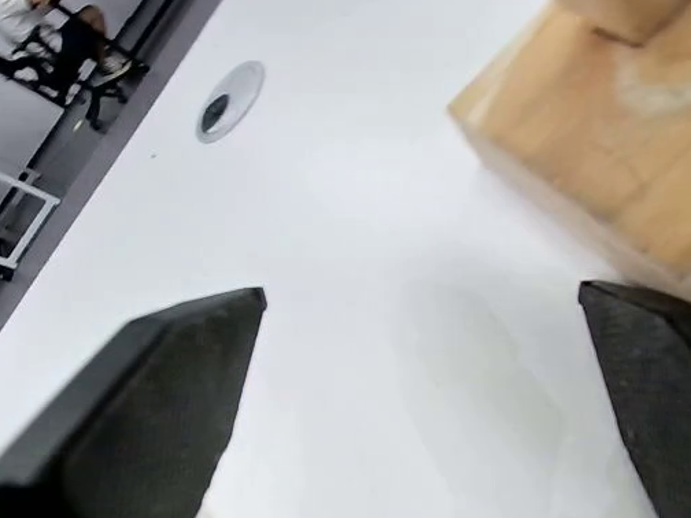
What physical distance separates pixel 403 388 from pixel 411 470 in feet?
0.07

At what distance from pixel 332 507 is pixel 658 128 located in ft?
0.41

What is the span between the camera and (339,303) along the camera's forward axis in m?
0.15

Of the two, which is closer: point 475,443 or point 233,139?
point 475,443

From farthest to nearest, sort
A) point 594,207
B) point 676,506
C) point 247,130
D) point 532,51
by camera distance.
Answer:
point 247,130 → point 532,51 → point 594,207 → point 676,506

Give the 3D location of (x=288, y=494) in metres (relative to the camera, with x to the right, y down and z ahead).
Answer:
(-0.018, 0.074, 0.130)

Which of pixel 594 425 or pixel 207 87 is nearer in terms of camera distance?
pixel 594 425

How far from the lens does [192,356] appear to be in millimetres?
73

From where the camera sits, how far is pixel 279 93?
0.854 ft

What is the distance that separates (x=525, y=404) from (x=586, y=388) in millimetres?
15

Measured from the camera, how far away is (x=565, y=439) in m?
0.09

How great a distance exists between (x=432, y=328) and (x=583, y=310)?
44mm

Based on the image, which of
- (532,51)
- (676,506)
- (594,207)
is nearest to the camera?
(676,506)

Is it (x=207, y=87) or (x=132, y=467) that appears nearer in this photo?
(x=132, y=467)

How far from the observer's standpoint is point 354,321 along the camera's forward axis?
0.478ft

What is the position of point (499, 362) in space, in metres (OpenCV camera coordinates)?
(0.041, 0.028, 0.106)

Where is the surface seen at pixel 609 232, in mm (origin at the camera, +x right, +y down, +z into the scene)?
(53, -5, 78)

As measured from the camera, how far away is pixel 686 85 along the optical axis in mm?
77

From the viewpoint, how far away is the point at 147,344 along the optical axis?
0.07m

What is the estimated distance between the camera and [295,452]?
135mm

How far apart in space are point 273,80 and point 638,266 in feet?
0.82

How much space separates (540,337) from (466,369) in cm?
2.2

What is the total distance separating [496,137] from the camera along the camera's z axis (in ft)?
0.36
